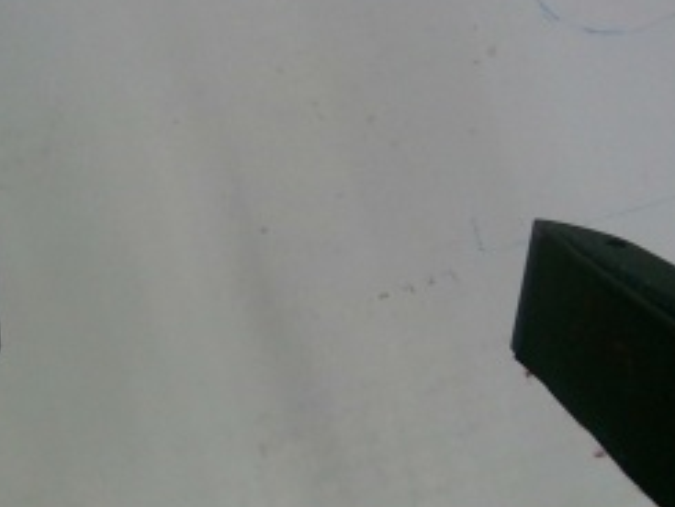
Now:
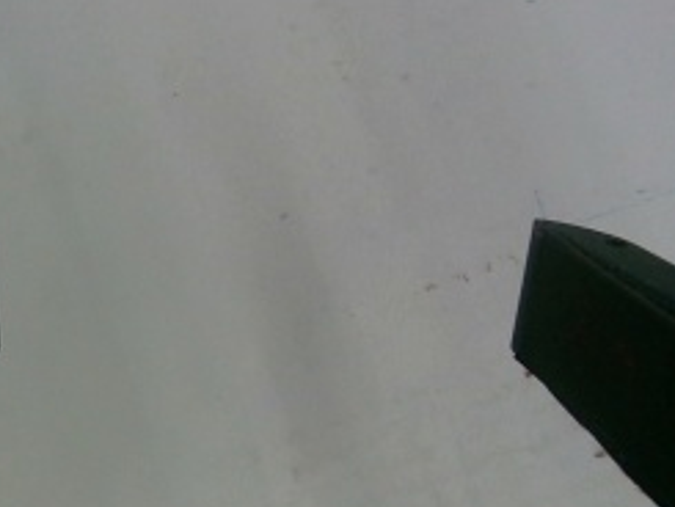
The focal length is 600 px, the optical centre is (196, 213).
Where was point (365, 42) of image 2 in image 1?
[339, 87]
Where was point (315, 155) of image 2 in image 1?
[293, 179]
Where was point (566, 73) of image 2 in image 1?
[502, 123]
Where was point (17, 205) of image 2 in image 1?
[33, 208]
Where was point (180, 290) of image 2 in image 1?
[172, 289]
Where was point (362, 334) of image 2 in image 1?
[324, 333]
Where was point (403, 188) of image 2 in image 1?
[365, 211]
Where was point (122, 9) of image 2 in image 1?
[134, 44]
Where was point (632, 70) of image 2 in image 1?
[554, 124]
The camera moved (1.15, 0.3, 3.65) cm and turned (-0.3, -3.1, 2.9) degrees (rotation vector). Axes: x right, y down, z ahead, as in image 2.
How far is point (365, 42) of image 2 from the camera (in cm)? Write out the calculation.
Match in image 1: (339, 87)
Lens distortion: small
Without the rotation = (339, 87) rotated by (0.3, 3.1, -2.9) degrees = (367, 74)
Shift in y = 74 - 42 = 32 px
Pixels from centre = 74 - 213 = -139 px
Depth = (focal length · move down - pixels from centre · move ahead) / shift = (600 · 0.3 - (-139) · 3.65) / 32 = (180 - (-507.35)) / 32 = 687.35 / 32 = 21.5 cm
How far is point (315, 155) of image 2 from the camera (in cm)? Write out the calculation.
Match in image 1: (293, 179)
Lens distortion: small
Without the rotation = (293, 179) rotated by (0.3, 3.1, -2.9) degrees = (325, 170)
Shift in y = 170 - 155 = 15 px
Pixels from centre = 170 - 213 = -43 px
Depth = (focal length · move down - pixels from centre · move ahead) / shift = (600 · 0.3 - (-43) · 3.65) / 15 = (180 - (-156.95)) / 15 = 336.95 / 15 = 22.5 cm
